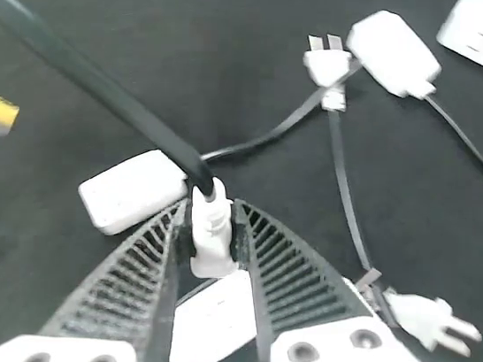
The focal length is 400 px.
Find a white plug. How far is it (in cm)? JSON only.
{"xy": [212, 249], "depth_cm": 12.6}
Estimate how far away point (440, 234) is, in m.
0.223
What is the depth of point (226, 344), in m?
0.184
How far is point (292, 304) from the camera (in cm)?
8.9
